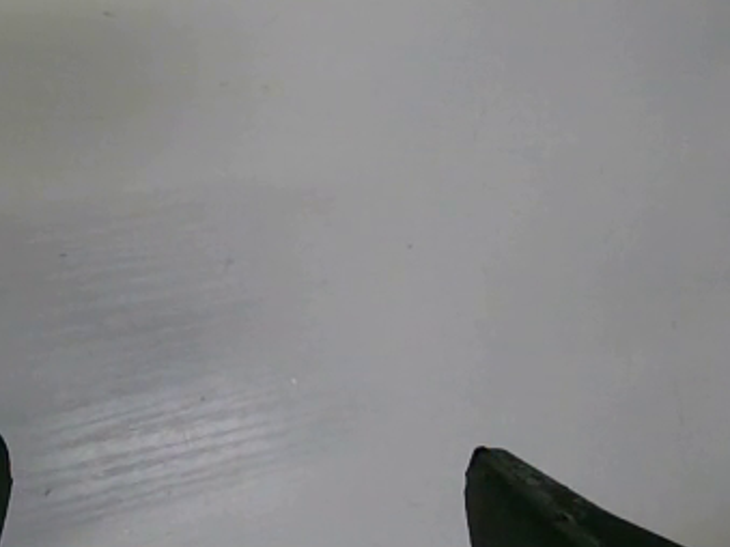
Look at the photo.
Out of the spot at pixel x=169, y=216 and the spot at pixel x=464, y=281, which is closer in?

It's the spot at pixel x=169, y=216.

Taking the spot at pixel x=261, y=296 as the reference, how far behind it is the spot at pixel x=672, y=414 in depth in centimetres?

The spot at pixel x=672, y=414 is 19.1 cm farther back.

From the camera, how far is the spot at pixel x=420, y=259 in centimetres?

Approximately 32.5 cm.

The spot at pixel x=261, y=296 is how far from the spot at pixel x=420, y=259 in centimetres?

That's roughly 7.3 cm.

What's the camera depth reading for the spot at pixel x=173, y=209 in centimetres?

25.3 cm, roughly.

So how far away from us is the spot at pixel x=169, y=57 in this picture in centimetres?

It's 24.5 cm away.

